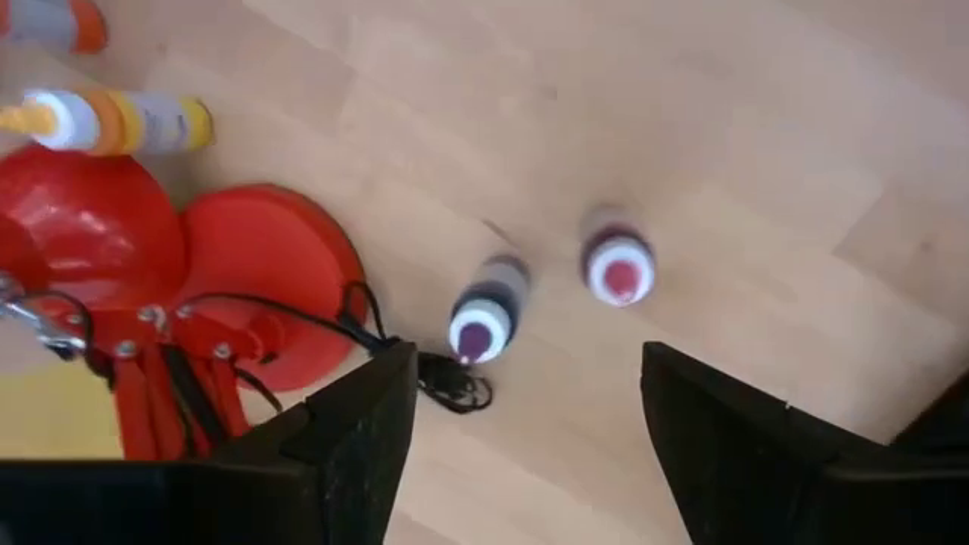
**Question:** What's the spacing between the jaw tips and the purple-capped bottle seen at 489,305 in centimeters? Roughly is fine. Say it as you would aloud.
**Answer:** Thirteen centimetres

